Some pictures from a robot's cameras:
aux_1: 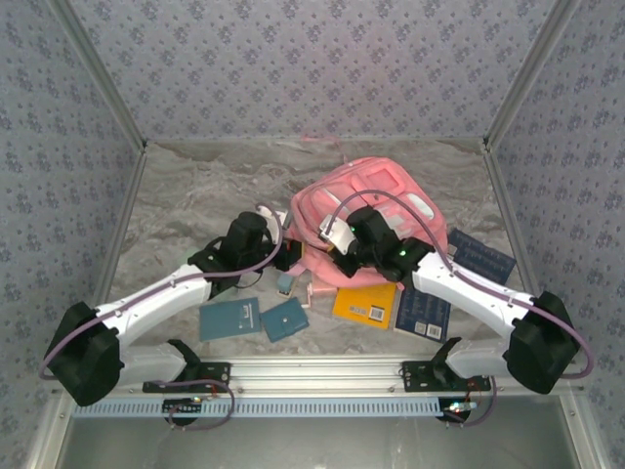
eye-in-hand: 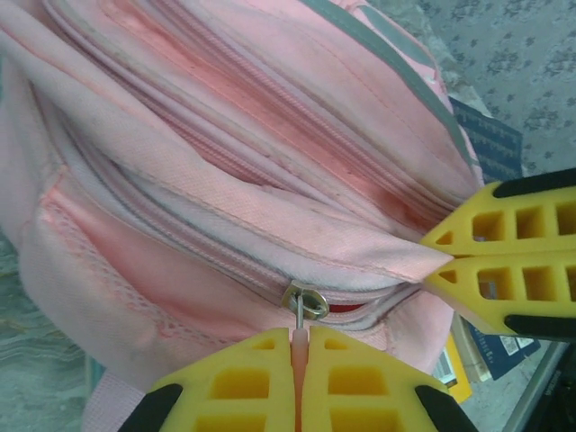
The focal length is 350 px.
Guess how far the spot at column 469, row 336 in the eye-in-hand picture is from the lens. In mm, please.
330 mm.
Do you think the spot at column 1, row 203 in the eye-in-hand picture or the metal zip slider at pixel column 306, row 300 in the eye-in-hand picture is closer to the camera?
The metal zip slider at pixel column 306, row 300 in the eye-in-hand picture.
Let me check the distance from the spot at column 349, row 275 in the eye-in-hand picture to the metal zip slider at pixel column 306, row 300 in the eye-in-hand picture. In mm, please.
15 mm.
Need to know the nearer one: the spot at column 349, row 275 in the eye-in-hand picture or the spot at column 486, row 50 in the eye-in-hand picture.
The spot at column 349, row 275 in the eye-in-hand picture.
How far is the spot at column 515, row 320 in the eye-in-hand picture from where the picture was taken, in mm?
108 mm.
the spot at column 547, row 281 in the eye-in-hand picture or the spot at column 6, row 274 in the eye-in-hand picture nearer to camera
The spot at column 547, row 281 in the eye-in-hand picture.
